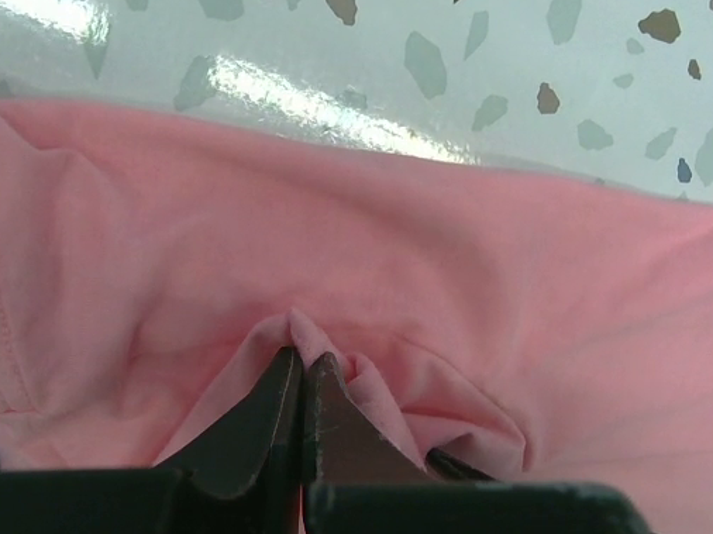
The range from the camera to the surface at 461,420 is 199 millimetres.
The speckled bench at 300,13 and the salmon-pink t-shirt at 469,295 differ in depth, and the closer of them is the speckled bench.
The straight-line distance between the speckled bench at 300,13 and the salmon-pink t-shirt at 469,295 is 103 millimetres.
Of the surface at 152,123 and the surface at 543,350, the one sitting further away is the surface at 543,350.
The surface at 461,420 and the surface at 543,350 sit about 42 millimetres from each other.
